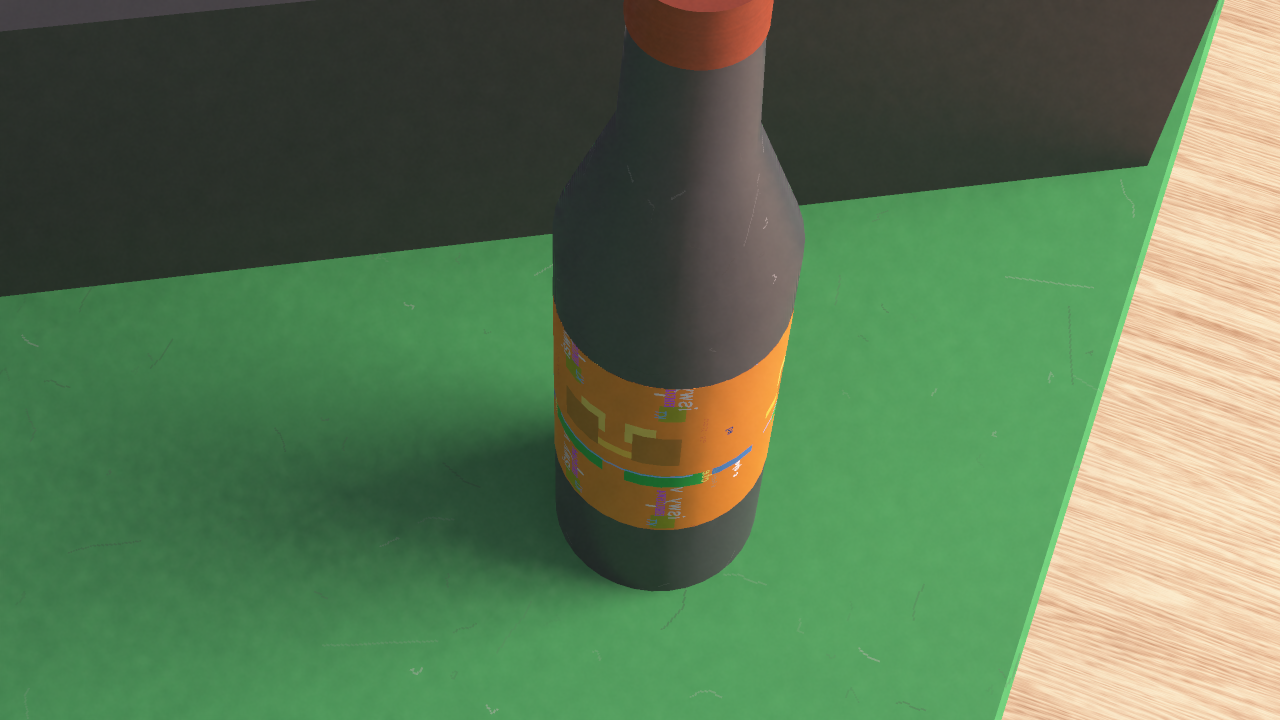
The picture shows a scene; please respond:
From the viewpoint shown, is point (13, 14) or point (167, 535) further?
point (167, 535)

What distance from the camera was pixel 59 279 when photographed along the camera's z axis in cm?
59.4

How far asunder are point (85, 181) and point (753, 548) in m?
0.224

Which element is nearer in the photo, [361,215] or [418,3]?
[418,3]

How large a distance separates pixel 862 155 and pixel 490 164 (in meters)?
0.120

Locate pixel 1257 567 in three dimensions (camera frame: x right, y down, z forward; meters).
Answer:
(0.427, 0.144, 1.312)

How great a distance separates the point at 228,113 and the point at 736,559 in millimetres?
195

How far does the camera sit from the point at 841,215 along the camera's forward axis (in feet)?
2.046

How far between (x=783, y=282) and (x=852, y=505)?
146 millimetres

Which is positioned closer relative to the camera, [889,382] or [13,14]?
[13,14]

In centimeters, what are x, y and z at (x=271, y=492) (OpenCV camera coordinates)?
(-11.0, 3.9, 56.4)

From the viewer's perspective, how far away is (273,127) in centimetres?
54.8

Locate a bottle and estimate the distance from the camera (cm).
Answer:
[673,301], 42.7 cm

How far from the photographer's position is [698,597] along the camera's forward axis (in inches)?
21.67

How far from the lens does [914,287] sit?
2.000 ft

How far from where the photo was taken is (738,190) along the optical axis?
0.413 meters

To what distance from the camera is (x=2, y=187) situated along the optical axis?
0.552 m

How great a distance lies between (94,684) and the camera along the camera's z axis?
1.741 feet
